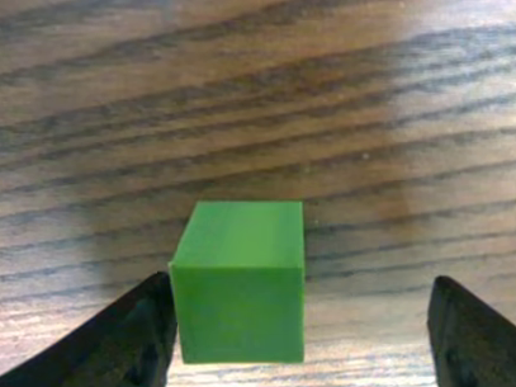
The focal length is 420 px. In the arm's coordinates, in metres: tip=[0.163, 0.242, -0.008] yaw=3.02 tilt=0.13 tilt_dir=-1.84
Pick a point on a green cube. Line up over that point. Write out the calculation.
Green cube: at (238, 282)
Spot straight below the gripper: (298, 296)
Offset right in the image ≈ -0.012 m
Offset up in the image ≈ 0.016 m
Image right, in the arm's axes = (cos(yaw), sin(yaw)) = (cos(3.02), sin(3.02)) = (-0.993, 0.121)
Image up, in the arm's axes = (-sin(yaw), cos(yaw)) = (-0.121, -0.993)
Move = offset right × image right + offset up × image up = -0.012 × (-0.993, 0.121) + 0.016 × (-0.121, -0.993) = (0.010, -0.017) m
New position = tip + move = (0.163, 0.242) + (0.010, -0.017) = (0.173, 0.225) m
Length of the move = √(0.010² + (-0.017)²) = 0.01972 m
Already lined up (within 0.02 m)? 0.01972 < 0.02, so yes
